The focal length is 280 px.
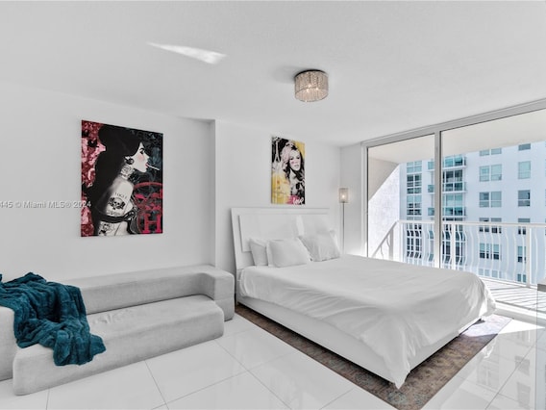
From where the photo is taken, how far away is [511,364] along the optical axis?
2441 mm

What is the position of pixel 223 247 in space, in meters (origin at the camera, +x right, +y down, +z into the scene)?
(-0.70, 0.61, 4.01)

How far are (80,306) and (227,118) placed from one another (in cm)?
272

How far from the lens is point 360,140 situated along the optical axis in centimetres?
510

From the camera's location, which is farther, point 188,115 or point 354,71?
point 188,115

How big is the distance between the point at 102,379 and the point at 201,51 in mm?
2688

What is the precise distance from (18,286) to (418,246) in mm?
5967

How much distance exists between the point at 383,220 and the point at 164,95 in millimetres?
4380

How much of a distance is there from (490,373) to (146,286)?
11.0 feet

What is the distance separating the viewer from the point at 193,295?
11.3 ft

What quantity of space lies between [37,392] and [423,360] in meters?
3.05

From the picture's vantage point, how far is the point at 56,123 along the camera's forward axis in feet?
9.94

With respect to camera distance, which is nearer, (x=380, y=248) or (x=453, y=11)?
(x=453, y=11)

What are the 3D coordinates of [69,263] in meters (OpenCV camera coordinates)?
(-2.21, 0.63, 3.09)

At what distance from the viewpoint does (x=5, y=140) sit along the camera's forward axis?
2772mm

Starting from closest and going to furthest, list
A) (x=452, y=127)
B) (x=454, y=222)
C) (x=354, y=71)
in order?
(x=354, y=71) → (x=452, y=127) → (x=454, y=222)

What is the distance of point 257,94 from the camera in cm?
305

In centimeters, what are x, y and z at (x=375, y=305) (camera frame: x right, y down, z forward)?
(82, 80, 224)

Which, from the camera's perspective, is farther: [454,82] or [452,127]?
[452,127]

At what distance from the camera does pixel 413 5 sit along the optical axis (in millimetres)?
1690

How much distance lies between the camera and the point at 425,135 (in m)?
4.33

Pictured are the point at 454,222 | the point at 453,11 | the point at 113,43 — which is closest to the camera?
the point at 453,11

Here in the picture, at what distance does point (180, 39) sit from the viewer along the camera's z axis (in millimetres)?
2068
